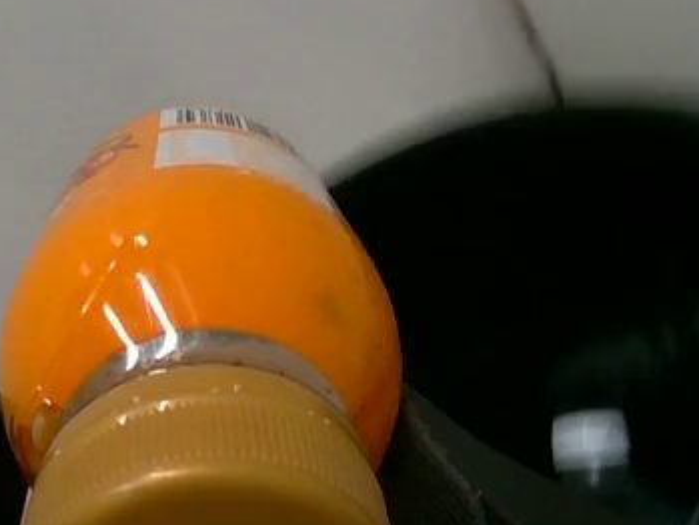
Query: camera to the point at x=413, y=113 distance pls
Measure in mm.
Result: 631
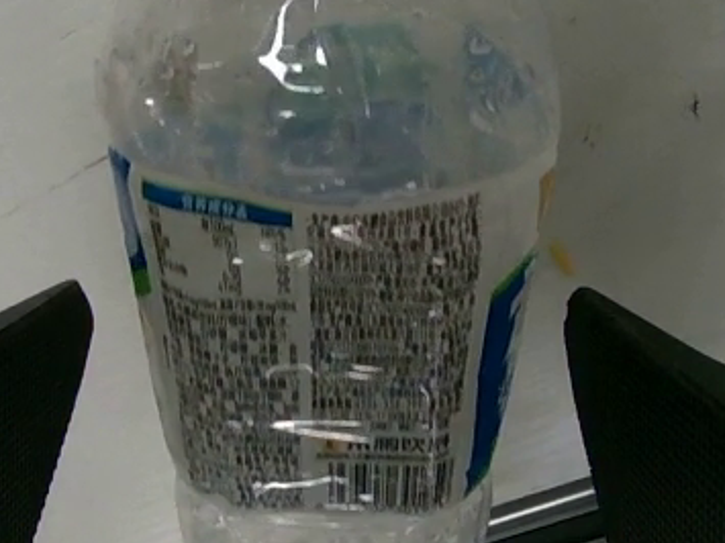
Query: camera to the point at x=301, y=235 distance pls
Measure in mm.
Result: 106
